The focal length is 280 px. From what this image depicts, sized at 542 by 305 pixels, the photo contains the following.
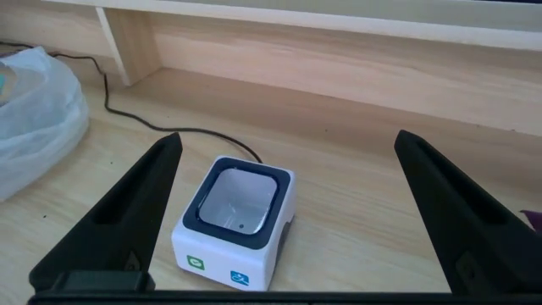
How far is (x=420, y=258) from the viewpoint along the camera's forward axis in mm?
286

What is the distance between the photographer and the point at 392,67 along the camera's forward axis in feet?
1.411

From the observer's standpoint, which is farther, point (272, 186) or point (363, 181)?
point (363, 181)

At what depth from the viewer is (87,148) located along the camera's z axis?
1.387ft

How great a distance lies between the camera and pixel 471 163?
1.301 feet

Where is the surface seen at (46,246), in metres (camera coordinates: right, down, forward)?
(-0.237, 0.101, 0.294)

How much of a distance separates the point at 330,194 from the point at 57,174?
36.9cm

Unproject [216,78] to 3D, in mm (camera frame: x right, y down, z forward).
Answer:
(-110, -152, 578)

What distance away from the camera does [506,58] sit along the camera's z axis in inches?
14.59

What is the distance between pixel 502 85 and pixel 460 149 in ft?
0.334

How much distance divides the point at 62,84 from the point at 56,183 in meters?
0.145

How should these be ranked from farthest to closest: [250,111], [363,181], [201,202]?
[250,111] → [363,181] → [201,202]

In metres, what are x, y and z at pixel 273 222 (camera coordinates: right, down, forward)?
(0.004, 0.063, 0.245)

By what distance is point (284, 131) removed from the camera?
0.449 m

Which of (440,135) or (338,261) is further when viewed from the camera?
(440,135)

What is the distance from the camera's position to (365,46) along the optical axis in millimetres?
434

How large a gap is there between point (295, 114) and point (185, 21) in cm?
28.4

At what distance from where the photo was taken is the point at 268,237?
23.3cm

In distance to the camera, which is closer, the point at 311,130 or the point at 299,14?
the point at 299,14

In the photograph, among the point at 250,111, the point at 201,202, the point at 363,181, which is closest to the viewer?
the point at 201,202

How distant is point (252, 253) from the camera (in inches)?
8.68

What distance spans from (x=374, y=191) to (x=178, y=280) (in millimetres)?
251

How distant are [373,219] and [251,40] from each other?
0.365 meters
